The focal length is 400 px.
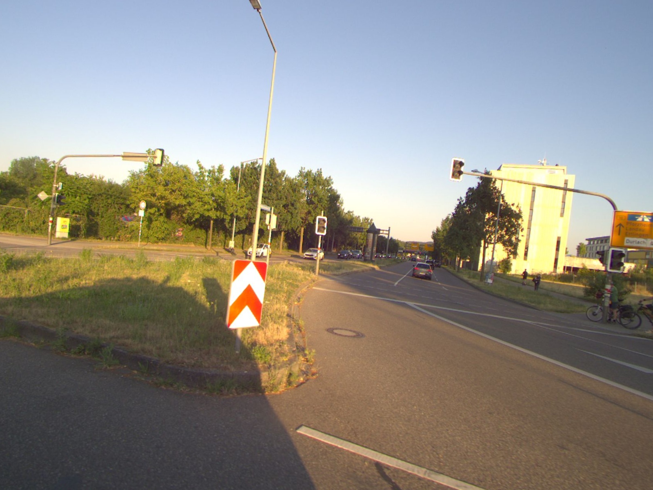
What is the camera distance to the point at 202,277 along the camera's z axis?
478 inches

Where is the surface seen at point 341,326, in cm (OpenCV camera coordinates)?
(32, 167, 847)

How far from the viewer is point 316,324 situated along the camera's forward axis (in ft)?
27.2

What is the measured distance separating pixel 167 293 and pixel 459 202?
1534 inches

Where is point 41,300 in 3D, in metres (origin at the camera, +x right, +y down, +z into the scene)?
(-4.40, 0.83, 6.04)

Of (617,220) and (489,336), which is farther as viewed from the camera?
(617,220)

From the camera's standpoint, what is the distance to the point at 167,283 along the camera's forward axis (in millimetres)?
9674

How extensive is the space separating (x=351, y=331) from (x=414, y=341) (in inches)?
48.6

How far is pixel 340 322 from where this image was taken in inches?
352

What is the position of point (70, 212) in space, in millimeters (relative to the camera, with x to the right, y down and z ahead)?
(-20884, -2543, 32116)

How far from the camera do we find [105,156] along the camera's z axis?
76.3 feet

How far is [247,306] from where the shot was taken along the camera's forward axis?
4.63m

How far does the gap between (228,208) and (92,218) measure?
37.3 feet

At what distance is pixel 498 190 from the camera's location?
39.9m

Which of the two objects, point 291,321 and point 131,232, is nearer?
point 291,321

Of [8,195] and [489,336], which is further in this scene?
[8,195]

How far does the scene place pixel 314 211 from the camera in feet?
209

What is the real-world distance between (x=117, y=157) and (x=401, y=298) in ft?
58.9

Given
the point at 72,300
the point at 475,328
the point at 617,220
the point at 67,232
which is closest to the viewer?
the point at 72,300

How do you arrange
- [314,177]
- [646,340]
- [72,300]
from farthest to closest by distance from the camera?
[314,177], [646,340], [72,300]

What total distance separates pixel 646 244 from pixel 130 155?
84.4 feet

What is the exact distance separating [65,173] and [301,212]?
1280 inches

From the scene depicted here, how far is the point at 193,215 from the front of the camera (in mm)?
38703
